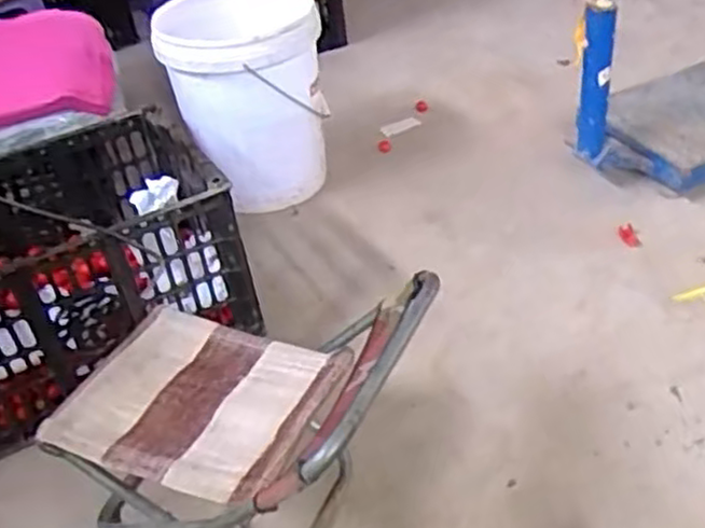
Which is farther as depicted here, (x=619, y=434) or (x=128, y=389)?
(x=619, y=434)

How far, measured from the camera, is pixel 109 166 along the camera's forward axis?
4.452 feet

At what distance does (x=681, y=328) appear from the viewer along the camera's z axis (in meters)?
1.161

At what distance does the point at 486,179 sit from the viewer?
156.3 centimetres

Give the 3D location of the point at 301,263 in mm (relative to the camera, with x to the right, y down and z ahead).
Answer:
(-92, -1, 1395)

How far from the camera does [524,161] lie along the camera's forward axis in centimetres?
158.4

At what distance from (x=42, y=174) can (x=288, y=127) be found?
427mm

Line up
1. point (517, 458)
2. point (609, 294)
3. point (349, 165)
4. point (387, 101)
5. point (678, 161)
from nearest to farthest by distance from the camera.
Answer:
point (517, 458) → point (609, 294) → point (678, 161) → point (349, 165) → point (387, 101)

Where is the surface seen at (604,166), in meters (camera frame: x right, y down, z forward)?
(0.491, -0.190, 1.478)

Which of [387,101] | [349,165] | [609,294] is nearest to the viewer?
[609,294]

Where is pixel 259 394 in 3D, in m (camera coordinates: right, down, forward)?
(-0.109, 0.154, 0.910)

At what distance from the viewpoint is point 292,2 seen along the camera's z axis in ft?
4.760

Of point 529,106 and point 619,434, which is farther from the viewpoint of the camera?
point 529,106

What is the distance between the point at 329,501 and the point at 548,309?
18.75 inches

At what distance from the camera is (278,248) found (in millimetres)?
1425

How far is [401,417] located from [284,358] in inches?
8.13

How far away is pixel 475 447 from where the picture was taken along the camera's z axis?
1038mm

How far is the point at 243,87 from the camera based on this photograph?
1.349 metres

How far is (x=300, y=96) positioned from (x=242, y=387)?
0.678m

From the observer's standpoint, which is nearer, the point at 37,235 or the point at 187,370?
the point at 187,370

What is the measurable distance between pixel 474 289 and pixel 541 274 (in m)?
0.124

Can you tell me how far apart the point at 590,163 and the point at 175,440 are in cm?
95.2

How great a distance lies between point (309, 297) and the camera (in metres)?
1.312
